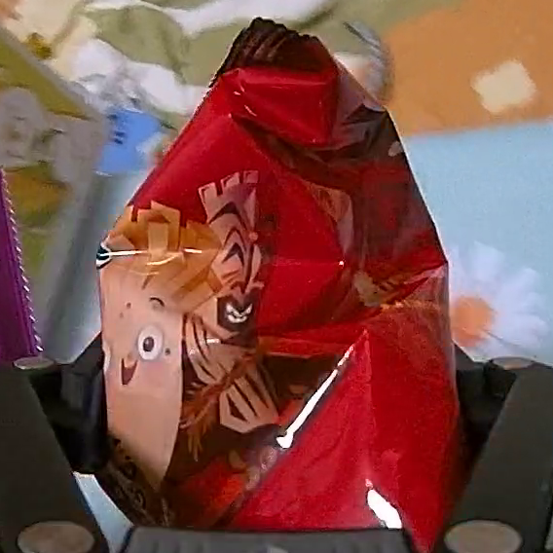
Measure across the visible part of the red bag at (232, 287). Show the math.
Actual size ≈ 5.2 cm
Edge pixels: (101, 290), (446, 284)
Size in the image = √((446 - 101)² + (290 - 284)²) = 345 px
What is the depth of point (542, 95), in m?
0.539
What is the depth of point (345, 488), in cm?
8.8
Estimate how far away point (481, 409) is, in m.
0.096
